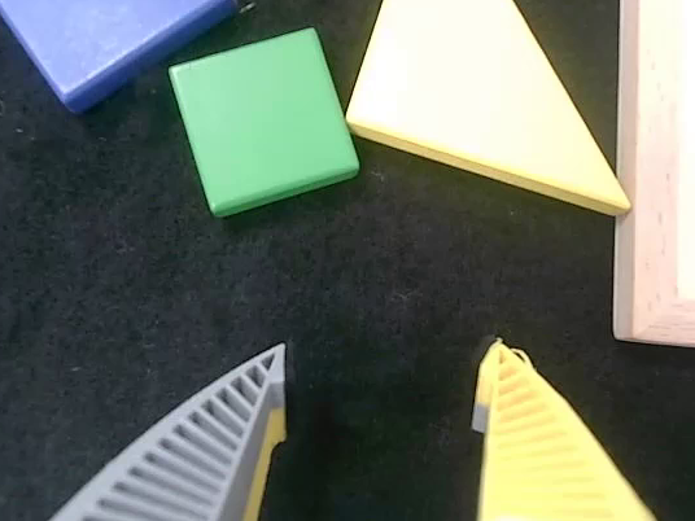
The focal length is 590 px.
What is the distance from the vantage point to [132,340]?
132mm

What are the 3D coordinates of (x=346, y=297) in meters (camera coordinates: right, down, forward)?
(0.000, 0.009, 0.136)

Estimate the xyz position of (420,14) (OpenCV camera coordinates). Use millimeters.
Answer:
(18, -59, 145)

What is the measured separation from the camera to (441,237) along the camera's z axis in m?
0.140

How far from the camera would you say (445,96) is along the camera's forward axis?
0.141m

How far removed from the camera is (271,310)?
0.443ft

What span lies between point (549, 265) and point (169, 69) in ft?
0.334

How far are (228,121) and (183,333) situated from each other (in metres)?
0.049

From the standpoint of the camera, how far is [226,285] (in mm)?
135

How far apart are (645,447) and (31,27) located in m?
0.169

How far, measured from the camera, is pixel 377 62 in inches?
5.57

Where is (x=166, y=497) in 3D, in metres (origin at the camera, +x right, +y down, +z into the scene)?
(-0.026, 0.034, 0.084)

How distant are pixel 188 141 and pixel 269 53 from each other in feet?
0.092

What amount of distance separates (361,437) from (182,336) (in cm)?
4.7

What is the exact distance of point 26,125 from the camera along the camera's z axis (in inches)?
5.44

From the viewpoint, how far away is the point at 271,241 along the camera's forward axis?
0.137 m

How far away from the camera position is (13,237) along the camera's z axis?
134mm

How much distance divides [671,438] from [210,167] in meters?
0.120
